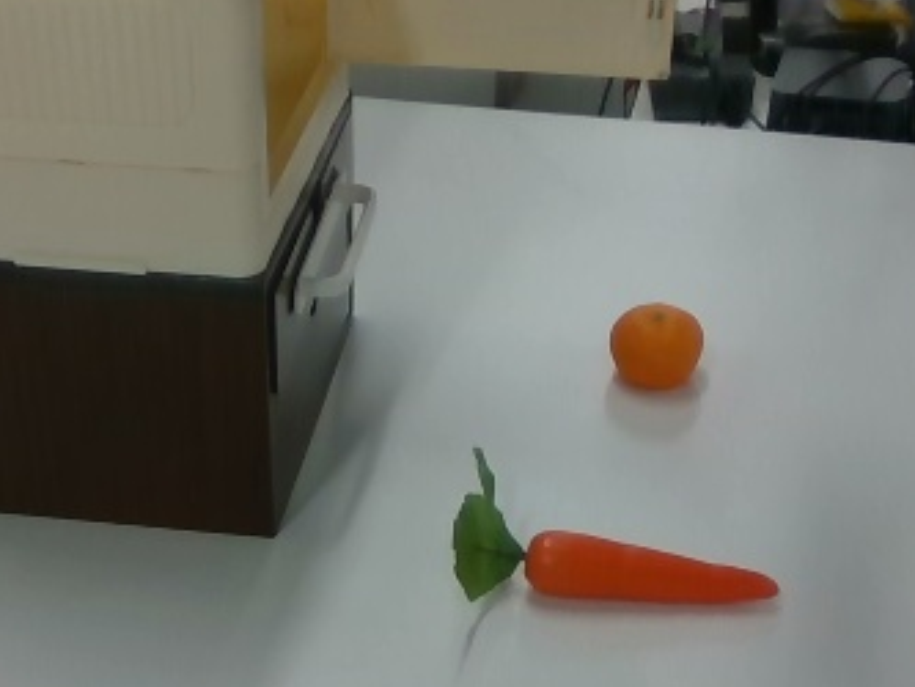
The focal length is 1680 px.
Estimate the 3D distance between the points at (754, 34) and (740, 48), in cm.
1.1
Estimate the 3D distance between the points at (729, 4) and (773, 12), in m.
0.061
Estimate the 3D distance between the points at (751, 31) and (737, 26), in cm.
1.1
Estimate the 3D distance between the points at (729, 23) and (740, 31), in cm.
0.9
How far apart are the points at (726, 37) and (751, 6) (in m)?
0.023
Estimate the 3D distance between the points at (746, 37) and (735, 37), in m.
0.007
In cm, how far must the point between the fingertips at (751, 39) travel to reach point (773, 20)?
2.3
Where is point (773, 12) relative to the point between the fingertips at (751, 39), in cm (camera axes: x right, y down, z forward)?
1.6, -1.9, 0.4
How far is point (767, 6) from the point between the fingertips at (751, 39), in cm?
2.6
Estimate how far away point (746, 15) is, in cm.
105.5
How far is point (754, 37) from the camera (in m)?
1.065
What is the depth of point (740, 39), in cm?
106.4
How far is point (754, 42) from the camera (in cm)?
106.7
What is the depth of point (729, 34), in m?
1.065
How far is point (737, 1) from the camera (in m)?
1.049
